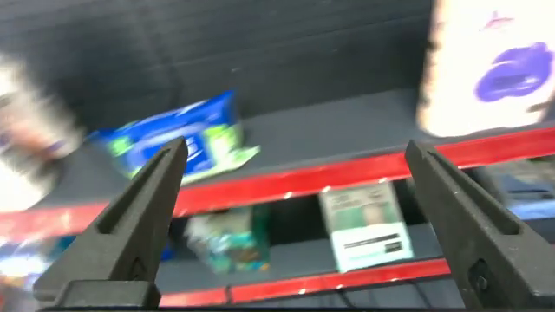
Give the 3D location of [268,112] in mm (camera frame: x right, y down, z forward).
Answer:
(-14, -87, 512)

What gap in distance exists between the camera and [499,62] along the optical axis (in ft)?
1.05

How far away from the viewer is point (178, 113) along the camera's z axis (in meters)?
0.39

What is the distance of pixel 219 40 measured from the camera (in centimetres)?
57.3

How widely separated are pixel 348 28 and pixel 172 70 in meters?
0.38

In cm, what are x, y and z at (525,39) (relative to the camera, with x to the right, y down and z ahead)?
(26.5, -12.9, 30.2)

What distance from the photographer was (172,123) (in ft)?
1.27

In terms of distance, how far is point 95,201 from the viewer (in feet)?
1.40

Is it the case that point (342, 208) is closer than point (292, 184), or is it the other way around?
point (292, 184)

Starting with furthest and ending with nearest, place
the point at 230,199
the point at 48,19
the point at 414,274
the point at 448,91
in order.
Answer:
1. the point at 414,274
2. the point at 48,19
3. the point at 230,199
4. the point at 448,91

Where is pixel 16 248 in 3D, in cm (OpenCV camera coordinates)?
(-61.1, 20.6, 67.4)

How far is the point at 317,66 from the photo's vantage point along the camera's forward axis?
1.918ft

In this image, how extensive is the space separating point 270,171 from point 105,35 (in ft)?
1.45

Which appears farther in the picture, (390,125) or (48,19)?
(48,19)

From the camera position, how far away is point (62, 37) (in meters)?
0.56

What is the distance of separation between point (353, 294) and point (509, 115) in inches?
23.78

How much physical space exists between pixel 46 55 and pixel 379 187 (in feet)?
2.59

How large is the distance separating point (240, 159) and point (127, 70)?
37.2 centimetres

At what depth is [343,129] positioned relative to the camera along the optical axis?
44.6 cm

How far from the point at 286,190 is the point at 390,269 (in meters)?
0.42

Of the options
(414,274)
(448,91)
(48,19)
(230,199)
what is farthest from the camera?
(414,274)

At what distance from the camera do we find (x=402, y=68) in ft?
1.75
